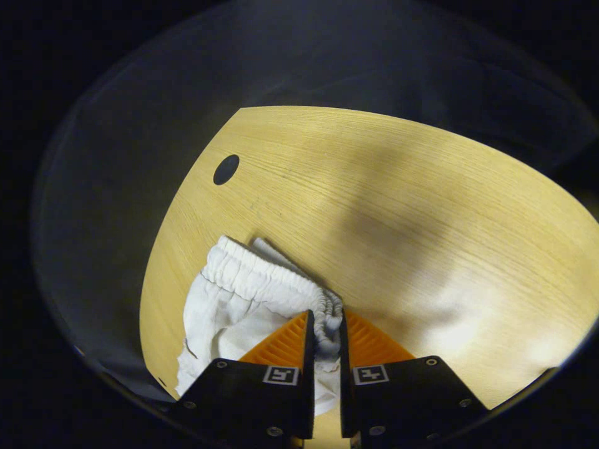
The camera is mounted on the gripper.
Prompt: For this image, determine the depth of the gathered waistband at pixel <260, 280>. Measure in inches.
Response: roughly 6.2 inches

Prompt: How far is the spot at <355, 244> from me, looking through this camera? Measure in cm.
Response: roughly 15.3 centimetres

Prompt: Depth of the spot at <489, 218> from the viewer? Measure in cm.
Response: roughly 10.3 centimetres

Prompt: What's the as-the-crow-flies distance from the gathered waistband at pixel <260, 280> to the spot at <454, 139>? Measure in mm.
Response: roughly 237 millimetres

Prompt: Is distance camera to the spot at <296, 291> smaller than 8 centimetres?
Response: no

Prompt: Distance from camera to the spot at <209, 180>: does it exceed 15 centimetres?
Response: yes

